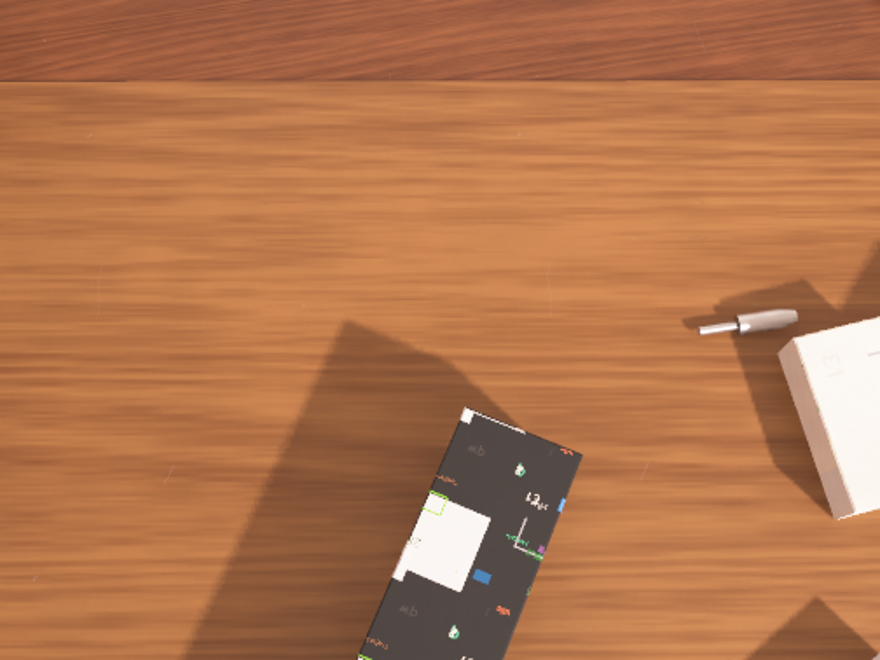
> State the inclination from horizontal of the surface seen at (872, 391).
0 deg
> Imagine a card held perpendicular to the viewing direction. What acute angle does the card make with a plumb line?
73 deg
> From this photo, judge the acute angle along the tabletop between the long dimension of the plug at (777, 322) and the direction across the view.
8 deg
